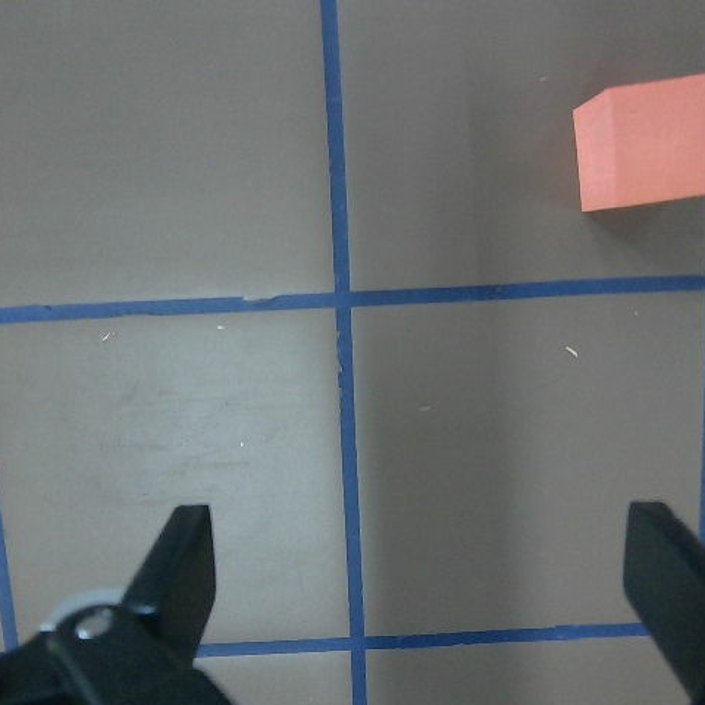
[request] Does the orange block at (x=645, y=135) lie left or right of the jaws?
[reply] Right.
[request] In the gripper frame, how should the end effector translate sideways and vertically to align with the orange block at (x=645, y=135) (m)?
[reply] Right: 0.132 m, up: 0.108 m.
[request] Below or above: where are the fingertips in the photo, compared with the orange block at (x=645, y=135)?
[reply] Below.
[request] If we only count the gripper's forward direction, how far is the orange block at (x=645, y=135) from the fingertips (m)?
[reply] 0.239 m.
